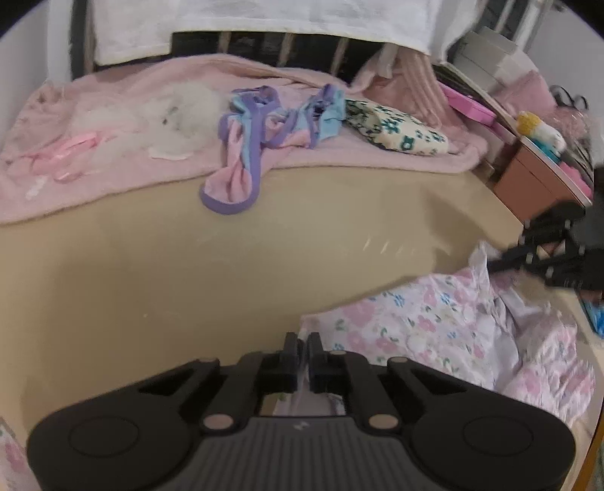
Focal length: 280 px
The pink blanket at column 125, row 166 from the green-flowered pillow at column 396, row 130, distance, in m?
Best guess: 0.361 metres.
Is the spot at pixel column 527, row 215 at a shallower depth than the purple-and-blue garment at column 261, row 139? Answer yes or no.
No.
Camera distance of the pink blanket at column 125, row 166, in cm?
22.6 centimetres or so.
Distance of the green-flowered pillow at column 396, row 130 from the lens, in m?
About 0.360 metres from the camera.
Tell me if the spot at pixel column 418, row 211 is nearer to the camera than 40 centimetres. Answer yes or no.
Yes.
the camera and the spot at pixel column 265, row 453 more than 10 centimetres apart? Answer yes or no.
No.
